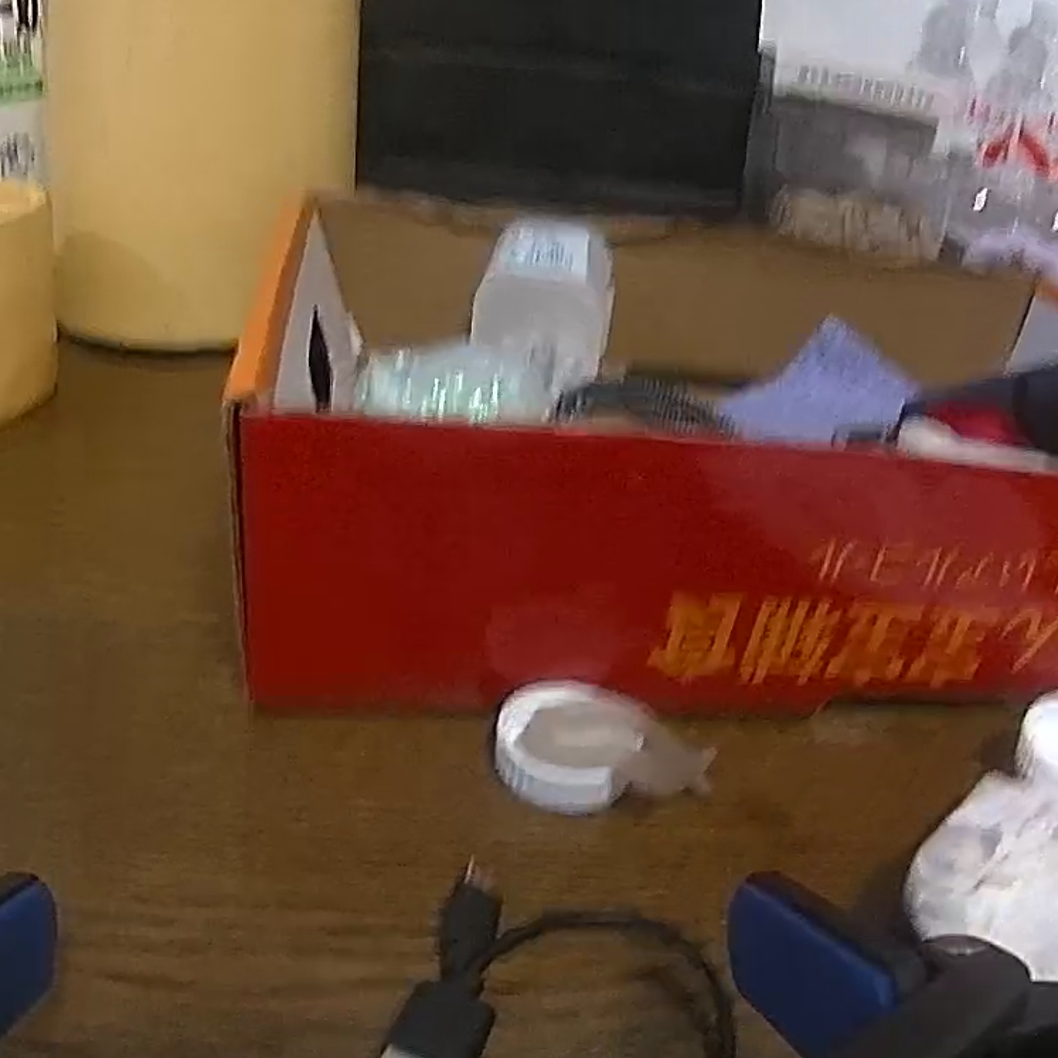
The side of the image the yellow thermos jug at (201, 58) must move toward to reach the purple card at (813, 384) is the right.
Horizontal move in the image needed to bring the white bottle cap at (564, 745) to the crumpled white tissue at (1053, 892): right.
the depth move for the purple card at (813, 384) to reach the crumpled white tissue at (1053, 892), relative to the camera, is closer
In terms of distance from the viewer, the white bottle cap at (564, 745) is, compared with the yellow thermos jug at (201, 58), closer.
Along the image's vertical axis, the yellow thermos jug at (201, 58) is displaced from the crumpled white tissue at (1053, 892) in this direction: up.
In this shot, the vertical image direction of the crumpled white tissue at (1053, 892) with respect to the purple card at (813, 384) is down.
